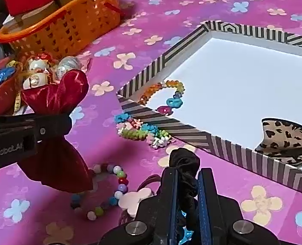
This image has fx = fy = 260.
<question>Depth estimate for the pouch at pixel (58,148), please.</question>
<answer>The depth is 21.8 centimetres.</answer>
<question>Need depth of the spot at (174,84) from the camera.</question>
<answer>37.6 centimetres from the camera.</answer>
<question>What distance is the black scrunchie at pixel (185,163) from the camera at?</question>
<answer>Its depth is about 13.2 centimetres.</answer>
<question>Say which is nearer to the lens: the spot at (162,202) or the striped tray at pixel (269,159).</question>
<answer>The spot at (162,202), I think.</answer>
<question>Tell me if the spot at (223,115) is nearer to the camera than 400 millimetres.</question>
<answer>yes</answer>
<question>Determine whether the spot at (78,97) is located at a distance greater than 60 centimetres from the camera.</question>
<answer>no</answer>
